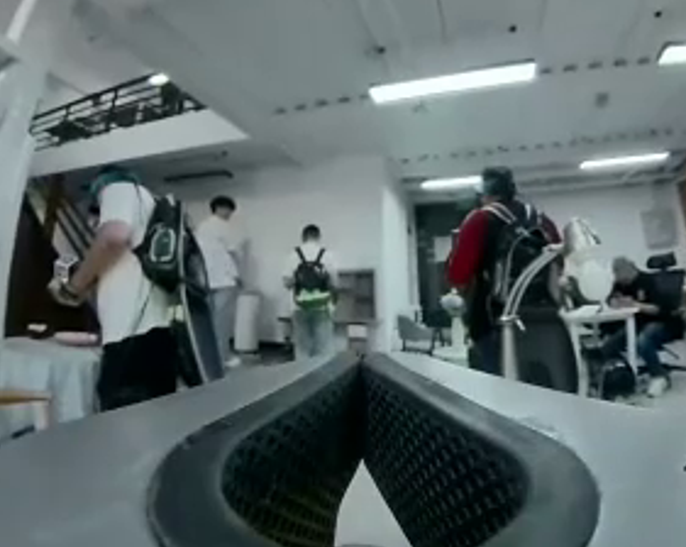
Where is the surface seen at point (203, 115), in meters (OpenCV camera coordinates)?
(-1.662, -1.777, 3.907)

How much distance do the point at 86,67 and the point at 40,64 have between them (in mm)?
4579

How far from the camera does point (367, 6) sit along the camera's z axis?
2.010 meters

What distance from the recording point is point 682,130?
369.7 centimetres

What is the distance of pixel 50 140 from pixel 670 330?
8856mm

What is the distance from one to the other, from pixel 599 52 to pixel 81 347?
411.8 cm

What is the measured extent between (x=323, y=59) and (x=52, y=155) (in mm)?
4714

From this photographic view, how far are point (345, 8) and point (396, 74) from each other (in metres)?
0.950

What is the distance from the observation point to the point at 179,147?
156.87 inches

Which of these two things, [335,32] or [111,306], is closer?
[111,306]

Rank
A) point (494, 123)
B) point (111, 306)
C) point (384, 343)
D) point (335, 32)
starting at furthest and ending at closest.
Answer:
point (384, 343)
point (494, 123)
point (335, 32)
point (111, 306)

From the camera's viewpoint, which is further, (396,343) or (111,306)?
(396,343)

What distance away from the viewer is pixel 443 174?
5.158m

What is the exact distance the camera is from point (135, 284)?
1.290 meters

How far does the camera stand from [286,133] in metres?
4.017

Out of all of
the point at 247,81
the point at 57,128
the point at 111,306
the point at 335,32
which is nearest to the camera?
the point at 111,306

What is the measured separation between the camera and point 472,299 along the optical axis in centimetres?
181.6

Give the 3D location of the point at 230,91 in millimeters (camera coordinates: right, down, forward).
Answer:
(-1037, -1593, 2969)

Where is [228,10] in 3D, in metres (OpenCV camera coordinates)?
(-0.827, -1.765, 2.064)

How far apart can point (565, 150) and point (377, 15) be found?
363.6 centimetres

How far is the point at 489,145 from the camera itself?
4503mm

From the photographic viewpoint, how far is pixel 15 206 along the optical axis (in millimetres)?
2752

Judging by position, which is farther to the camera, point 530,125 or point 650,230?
point 650,230
